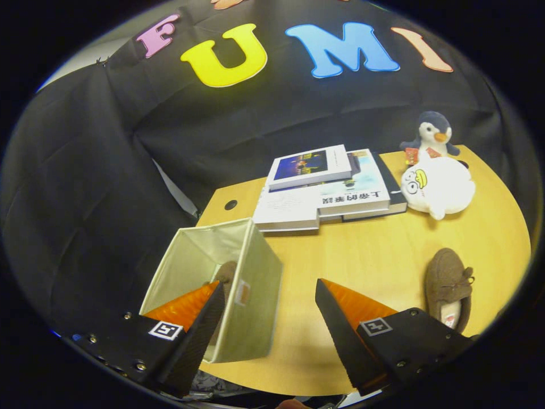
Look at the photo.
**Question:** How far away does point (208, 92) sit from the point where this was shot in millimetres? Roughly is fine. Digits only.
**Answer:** 576

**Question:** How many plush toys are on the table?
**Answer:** Two plush toys

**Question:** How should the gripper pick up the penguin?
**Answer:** Grasp its soft body gently and lift it without disturbing the white plush in front.

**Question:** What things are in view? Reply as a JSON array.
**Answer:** ["table", "fabric storage box", "books", "penguin plush", "white plush toy", "brown shoe", "black curtain", "colorful letters", "gripper"]

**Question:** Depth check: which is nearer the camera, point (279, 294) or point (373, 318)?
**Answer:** point (373, 318)

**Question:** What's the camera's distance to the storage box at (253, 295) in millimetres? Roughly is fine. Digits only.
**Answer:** 256

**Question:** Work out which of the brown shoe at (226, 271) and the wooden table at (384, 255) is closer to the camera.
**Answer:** wooden table

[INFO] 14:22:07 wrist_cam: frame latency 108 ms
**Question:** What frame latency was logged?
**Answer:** 108 ms

